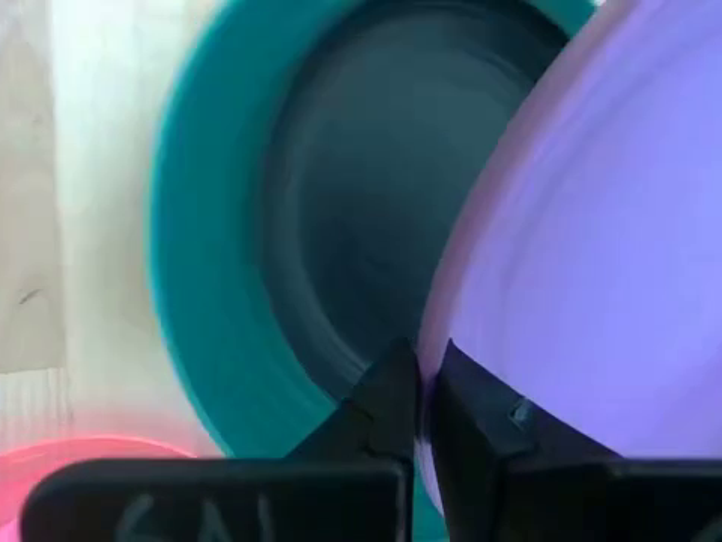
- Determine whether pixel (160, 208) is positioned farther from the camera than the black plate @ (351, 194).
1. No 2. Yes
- 1. No
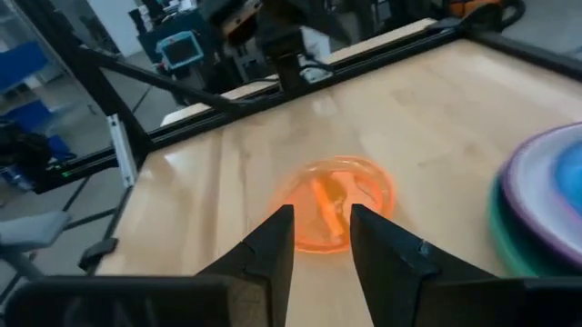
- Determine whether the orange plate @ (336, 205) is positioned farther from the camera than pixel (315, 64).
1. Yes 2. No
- 2. No
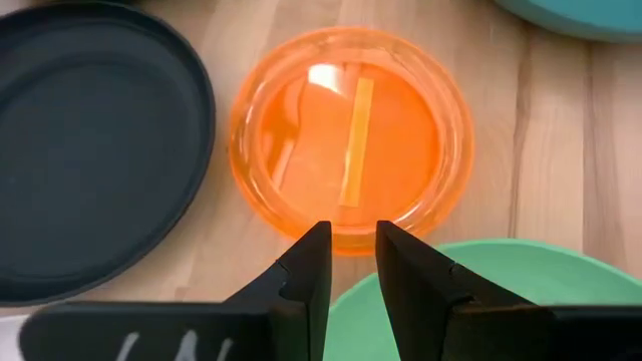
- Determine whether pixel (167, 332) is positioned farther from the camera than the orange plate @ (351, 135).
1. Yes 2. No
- 2. No
